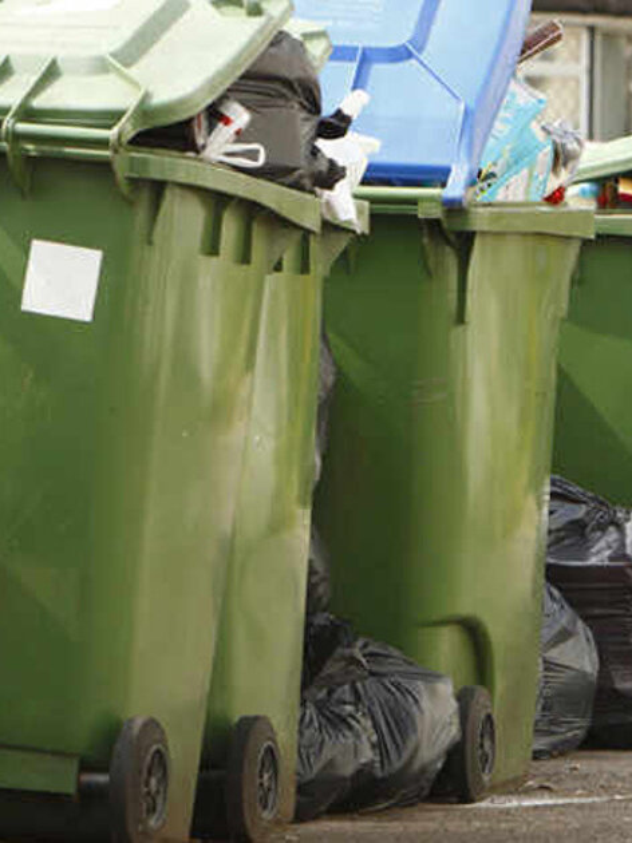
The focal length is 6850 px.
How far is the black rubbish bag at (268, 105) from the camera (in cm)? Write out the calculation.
Opposite edges: (137, 133), (342, 133)
True span ≈ 30.1 cm
Span in pixels = 342 - 137 = 205 px
Depth = focal length × true span / span in pixels = 6850 × 30.1 / 205 = 1005.8 cm
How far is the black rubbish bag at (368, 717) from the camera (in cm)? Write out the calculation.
Opposite edges: (324, 613), (324, 816)
True span ≈ 33.1 cm
Span in pixels = 816 - 613 = 203 px
Depth = focal length × true span / span in pixels = 6850 × 33.1 / 203 = 1116.9 cm
